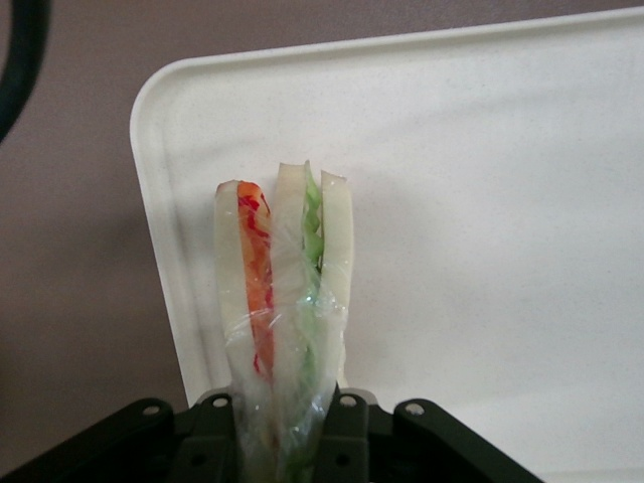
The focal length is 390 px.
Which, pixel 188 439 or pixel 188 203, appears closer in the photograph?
pixel 188 439

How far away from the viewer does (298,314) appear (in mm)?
131

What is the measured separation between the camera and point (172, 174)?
0.196m

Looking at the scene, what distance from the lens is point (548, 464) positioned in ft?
0.769

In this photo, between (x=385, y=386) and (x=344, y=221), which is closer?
(x=344, y=221)

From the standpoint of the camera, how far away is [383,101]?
18.4 centimetres

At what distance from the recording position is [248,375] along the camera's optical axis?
124 mm

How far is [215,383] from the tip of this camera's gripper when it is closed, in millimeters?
86

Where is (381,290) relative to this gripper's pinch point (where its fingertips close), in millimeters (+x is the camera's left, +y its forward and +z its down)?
(-43, 45, -29)

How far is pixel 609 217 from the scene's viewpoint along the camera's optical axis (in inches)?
7.66

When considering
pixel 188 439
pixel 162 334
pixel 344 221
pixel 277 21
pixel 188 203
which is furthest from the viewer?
pixel 162 334

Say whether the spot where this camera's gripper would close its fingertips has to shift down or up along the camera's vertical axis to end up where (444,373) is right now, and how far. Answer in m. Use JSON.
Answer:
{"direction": "down", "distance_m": 0.020}

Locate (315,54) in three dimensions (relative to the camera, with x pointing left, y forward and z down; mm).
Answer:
(4, 176, -87)

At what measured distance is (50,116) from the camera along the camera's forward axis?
19.3 centimetres

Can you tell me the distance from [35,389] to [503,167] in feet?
0.967

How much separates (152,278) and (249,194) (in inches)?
3.81

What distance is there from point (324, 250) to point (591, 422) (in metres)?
0.201

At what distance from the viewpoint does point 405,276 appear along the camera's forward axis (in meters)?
0.206

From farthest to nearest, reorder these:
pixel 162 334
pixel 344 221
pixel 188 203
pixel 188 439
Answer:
pixel 162 334 > pixel 188 203 > pixel 344 221 > pixel 188 439

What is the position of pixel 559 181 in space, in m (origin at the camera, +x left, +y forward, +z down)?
(-0.116, 0.191, -0.032)

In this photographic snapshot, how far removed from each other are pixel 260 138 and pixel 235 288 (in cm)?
8.6

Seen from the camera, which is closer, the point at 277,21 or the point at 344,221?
the point at 344,221

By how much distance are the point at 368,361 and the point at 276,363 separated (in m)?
0.108

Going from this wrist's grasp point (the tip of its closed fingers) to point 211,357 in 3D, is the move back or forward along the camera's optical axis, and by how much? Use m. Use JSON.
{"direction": "forward", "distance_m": 0.059}

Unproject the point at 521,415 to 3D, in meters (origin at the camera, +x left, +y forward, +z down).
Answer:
(-0.115, 0.226, 0.098)

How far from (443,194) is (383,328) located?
0.257ft

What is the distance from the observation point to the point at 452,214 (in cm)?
19.7
